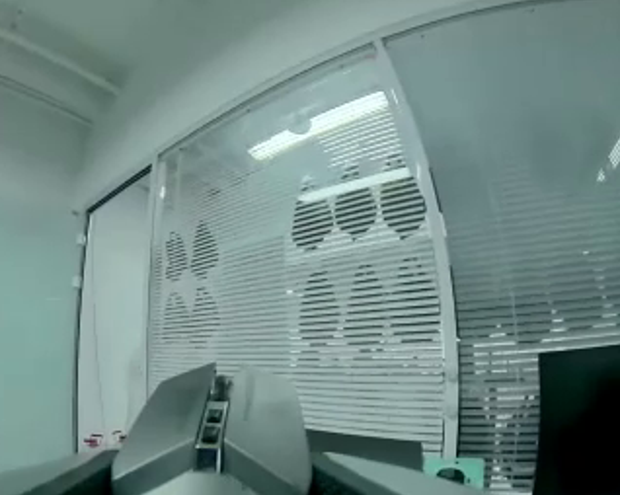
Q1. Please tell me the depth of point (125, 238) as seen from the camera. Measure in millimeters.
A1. Maybe 1556 mm.

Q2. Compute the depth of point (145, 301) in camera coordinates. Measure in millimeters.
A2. Point (145, 301) sits about 1225 mm away.

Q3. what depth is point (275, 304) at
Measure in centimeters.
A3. It's about 102 cm away.

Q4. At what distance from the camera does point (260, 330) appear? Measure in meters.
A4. It's 1.02 m away.

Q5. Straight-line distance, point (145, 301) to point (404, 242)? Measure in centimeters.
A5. Best guess: 113 cm.

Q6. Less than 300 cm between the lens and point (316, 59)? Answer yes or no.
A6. Yes

